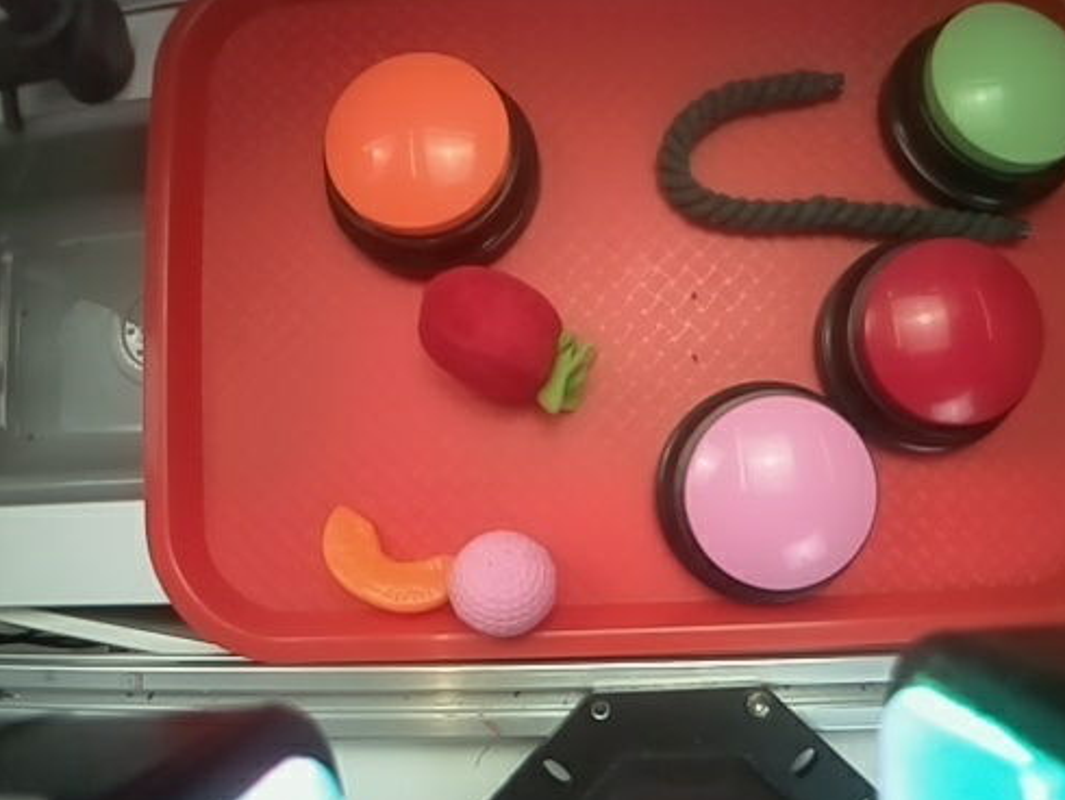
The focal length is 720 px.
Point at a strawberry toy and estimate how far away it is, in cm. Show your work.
Position in the image: (490, 333)
Edges: (422, 298), (585, 380)
Size in pixels = √((585 − 422)² + (380 − 298)²) = 182 px
Physical size ≈ 6.6 cm
Depth = focal length × physical size / size in pixels = 720 × 6.6 / 182 = 26.1 cm
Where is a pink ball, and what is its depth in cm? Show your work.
Position in the image: (503, 583)
Edges: (448, 584), (557, 584)
Size in pixels = 557 − 448 = 109 px
Physical size ≈ 4.1 cm
Depth = focal length × physical size / size in pixels = 720 × 4.1 / 109 = 27.1 cm
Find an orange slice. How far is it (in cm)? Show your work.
Position in the image: (374, 566)
Edges: (323, 538), (446, 598)
Size in pixels = √((446 − 323)² + (598 − 538)²) = 137 px
Physical size ≈ 5.5 cm
Depth = focal length × physical size / size in pixels = 720 × 5.5 / 137 = 28.9 cm
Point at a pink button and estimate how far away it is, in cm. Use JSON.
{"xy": [777, 490], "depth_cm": 25.8}
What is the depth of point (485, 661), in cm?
28.6
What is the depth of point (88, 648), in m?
0.295
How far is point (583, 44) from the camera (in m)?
0.296
